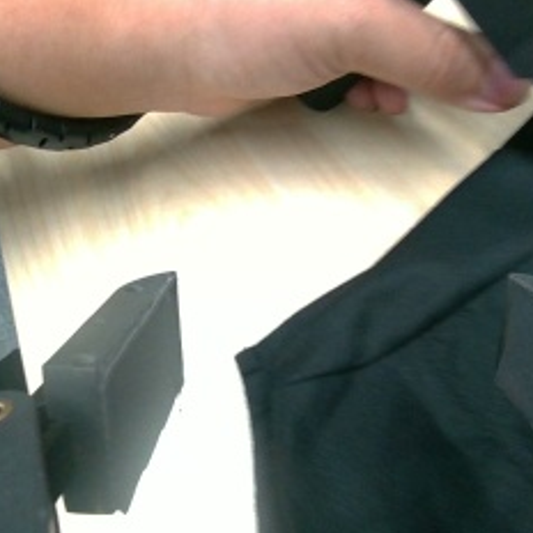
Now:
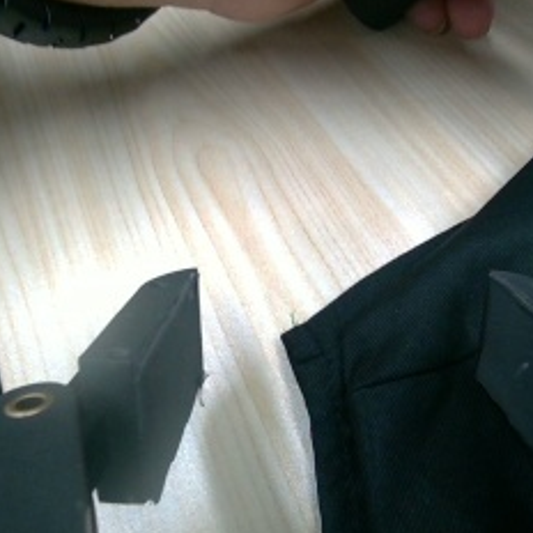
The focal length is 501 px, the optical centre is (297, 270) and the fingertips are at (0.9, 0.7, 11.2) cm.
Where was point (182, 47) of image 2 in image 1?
[171, 134]
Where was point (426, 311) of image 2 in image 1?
[338, 331]
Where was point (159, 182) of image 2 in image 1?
[150, 243]
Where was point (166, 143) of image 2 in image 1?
[156, 212]
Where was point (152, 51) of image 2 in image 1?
[148, 139]
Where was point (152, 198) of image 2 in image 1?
[145, 255]
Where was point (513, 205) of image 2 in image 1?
[407, 247]
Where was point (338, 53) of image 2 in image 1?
[292, 132]
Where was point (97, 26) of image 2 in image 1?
[99, 132]
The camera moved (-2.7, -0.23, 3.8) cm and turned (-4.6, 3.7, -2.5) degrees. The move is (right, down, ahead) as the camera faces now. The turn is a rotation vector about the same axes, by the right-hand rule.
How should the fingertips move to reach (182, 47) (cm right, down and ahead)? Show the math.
In image 1: (171, 134)
Lens distortion: small
With the camera's turn undone = (171, 134) rotated by (4.6, -3.7, 2.5) degrees = (139, 80)
Disparity in x = 139 − 182 = -43 px
Pixels from centre = 139 − 297 = -158 px
Depth = (focal length × move right − pixels from centre × move ahead) / disparity = (501 × (-2.7) − (-158) × 3.8) / (-43) = (-1352.7 − (-600.4)) / (-43) = -752.3 / (-43) = 17.5 cm
Right of the camera = (x − centre x) × depth / focal length = (182 − 297) × 17.5 / 501 = -4.0 cm
Down from the camera = (y − centre y) × depth / focal length = (47 − 270) × 17.5 / 501 = -7.8 cm
From the fingertips = (right, down, depth) − fingertips = (-4.0, -7.8, 17.5) − (0.9, 0.7, 11.2) = (-4.9, -8.5, 6.3) cm
Between the fingers? no
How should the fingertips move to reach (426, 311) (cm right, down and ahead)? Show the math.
In image 1: (338, 331)
Lens distortion: small
With the camera's turn undone = (338, 331) rotated by (4.6, -3.7, 2.5) degrees = (304, 291)
Disparity in x = 304 − 426 = -122 px
Pixels from centre = 304 − 297 = 7 px
Depth = (focal length × move right − pixels from centre × move ahead) / disparity = (501 × (-2.7) − 7 × 3.8) / (-122) = (-1352.7 − 26.6) / (-122) = -1379.3 / (-122) = 11.3 cm
Right of the camera = (x − centre x) × depth / focal length = (426 − 297) × 11.3 / 501 = 2.9 cm
Down from the camera = (y − centre y) × depth / focal length = (311 − 270) × 11.3 / 501 = 0.9 cm
From the fingertips = (right, down, depth) − fingertips = (2.9, 0.9, 11.3) − (0.9, 0.7, 11.2) = (2.0, 0.2, 0.1) cm
Between the fingers? maybe
